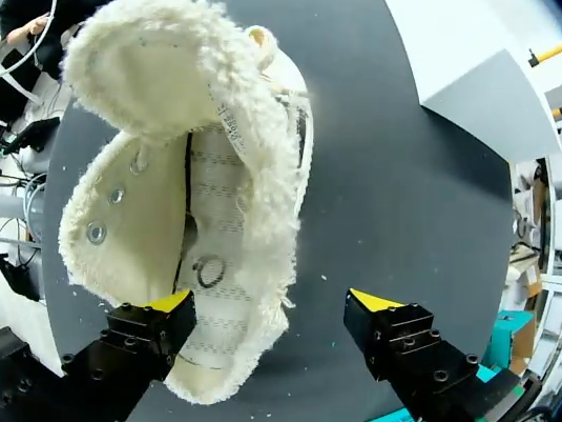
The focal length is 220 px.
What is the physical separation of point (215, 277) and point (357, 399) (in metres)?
0.210

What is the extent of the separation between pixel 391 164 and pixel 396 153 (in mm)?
15

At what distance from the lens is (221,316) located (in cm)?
14.4

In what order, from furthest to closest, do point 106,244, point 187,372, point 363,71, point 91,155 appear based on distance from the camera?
1. point 363,71
2. point 91,155
3. point 187,372
4. point 106,244

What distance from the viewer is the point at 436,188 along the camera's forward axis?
19.6cm

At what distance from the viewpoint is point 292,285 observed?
6.53 inches

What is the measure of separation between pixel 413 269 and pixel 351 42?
0.255 m

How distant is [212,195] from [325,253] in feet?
0.317

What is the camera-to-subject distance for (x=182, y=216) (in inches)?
5.52

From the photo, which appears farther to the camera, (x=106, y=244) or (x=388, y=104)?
(x=388, y=104)

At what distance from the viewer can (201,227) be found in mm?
149

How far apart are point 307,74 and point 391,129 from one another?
9.7 cm

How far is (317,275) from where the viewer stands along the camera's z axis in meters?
0.169

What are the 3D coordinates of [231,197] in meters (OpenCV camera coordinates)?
(-0.036, -0.010, 0.158)

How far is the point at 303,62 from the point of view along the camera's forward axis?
0.181 meters

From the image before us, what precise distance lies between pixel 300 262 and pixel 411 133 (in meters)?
0.174

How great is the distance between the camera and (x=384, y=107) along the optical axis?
0.191 meters

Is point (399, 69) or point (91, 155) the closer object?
point (91, 155)

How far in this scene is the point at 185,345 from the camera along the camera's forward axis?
138 mm

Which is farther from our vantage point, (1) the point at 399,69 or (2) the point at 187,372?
(1) the point at 399,69

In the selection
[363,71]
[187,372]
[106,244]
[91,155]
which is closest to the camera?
[106,244]

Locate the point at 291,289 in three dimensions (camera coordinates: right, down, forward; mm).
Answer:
(8, 61, 166)

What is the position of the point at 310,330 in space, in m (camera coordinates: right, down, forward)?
(0.025, 0.100, 0.166)
